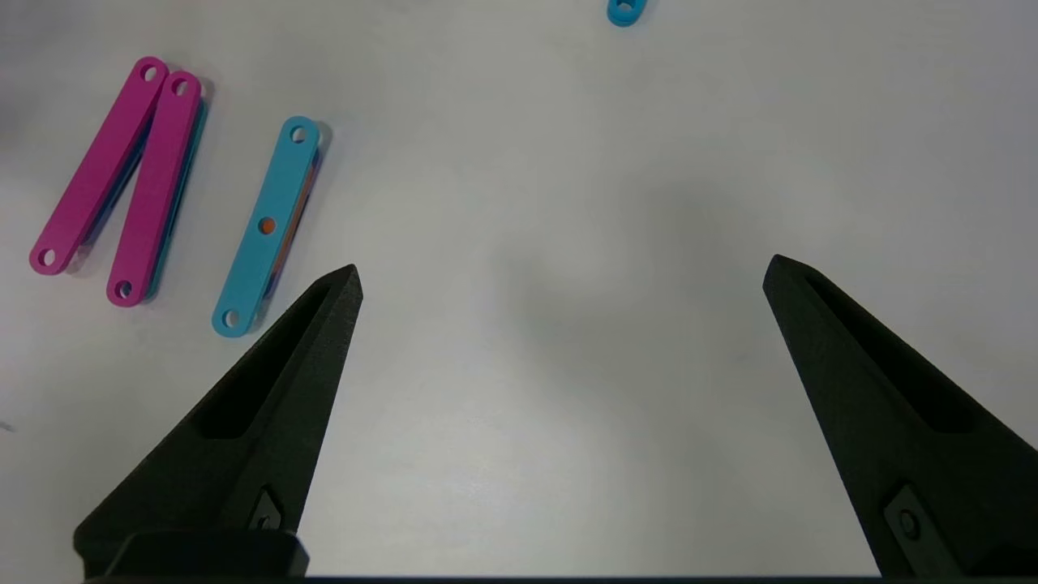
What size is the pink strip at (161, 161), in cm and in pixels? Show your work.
Physical size ≈ 12.8 cm
Endpoints: (123, 306), (186, 72)
Size in the image = √((186 − 123)² + (306 − 72)²) = 242 px
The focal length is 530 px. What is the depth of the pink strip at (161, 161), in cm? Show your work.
Depth = focal length × physical size ÷ size in the image = 530 × 12.8 ÷ 242 = 28.0 cm
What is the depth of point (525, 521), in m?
0.250
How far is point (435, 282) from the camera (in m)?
0.269
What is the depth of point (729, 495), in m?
0.245
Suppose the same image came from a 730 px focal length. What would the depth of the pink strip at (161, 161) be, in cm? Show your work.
Depth = focal length × physical size ÷ size in the image = 730 × 12.8 ÷ 242 = 38.6 cm
